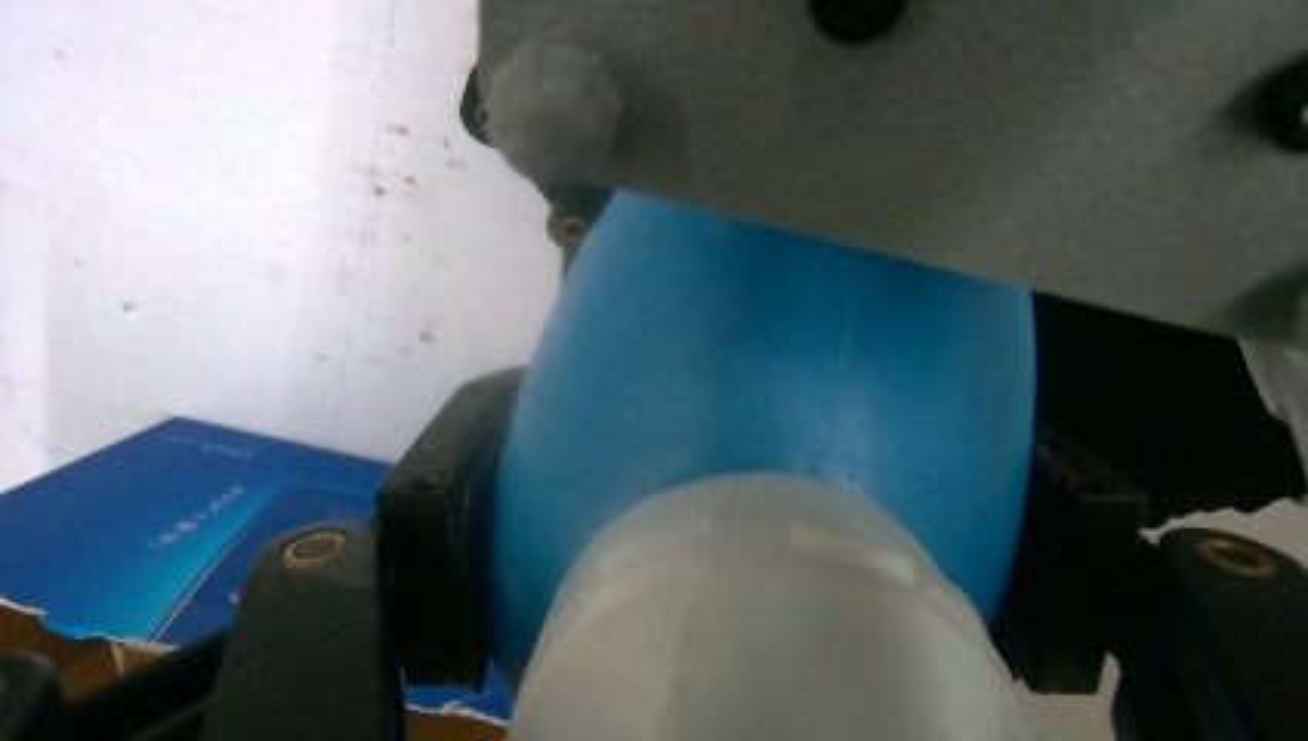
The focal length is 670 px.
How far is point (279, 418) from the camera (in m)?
0.365
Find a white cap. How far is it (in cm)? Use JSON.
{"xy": [760, 622], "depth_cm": 5.1}
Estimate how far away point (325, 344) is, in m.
0.353
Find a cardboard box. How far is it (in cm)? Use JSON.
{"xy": [134, 532], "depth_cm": 26.5}
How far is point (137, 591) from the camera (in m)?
0.236
